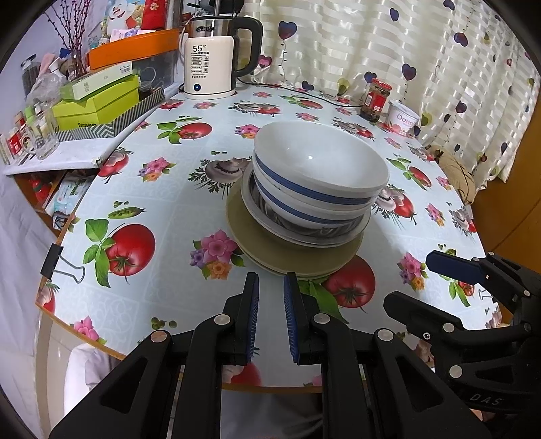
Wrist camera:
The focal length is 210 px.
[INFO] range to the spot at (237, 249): 8.3 inches
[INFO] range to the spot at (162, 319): 6.2 inches
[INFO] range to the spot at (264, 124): 14.8 inches
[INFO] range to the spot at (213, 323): 2.9 inches
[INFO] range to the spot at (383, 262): 8.8 inches
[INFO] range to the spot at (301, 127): 7.0 inches
